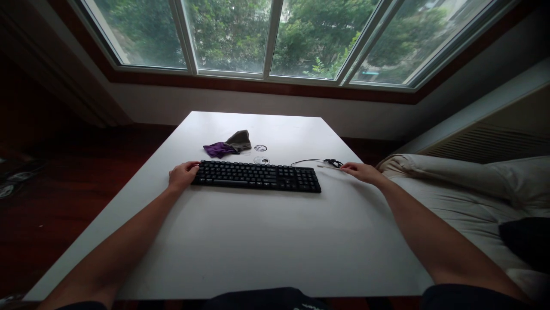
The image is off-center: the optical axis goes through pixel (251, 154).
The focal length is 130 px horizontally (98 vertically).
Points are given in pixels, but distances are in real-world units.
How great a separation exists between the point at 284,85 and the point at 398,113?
1582 millimetres

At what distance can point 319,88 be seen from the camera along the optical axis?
51.19 inches

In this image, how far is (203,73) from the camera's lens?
134.0 cm

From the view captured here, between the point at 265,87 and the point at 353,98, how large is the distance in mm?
991

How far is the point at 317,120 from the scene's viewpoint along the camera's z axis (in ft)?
2.949

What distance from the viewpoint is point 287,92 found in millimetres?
1406

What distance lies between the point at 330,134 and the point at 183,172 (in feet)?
2.583

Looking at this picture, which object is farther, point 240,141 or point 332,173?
point 240,141

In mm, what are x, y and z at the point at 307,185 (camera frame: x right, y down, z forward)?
(188, 140, 450)

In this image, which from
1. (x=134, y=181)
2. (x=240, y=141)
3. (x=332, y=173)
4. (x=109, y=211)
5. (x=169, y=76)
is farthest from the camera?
(x=169, y=76)

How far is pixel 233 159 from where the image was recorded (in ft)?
1.939

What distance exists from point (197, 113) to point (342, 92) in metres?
1.443

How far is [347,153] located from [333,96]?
3.822 feet

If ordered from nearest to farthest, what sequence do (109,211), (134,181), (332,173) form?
(109,211)
(134,181)
(332,173)

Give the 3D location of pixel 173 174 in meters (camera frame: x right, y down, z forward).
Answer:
(-0.251, 0.086, 0.432)

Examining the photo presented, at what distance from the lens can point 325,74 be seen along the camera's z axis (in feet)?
17.266

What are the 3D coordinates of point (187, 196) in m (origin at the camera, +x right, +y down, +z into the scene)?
(-0.202, 0.177, 0.424)

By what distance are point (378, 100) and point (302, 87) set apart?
923mm

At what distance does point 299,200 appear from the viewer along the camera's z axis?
16.66 inches

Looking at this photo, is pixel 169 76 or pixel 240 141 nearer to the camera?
pixel 240 141

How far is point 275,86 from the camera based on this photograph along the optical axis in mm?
1327

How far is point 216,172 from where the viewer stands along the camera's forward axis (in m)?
0.480

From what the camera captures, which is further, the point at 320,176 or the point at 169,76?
the point at 169,76
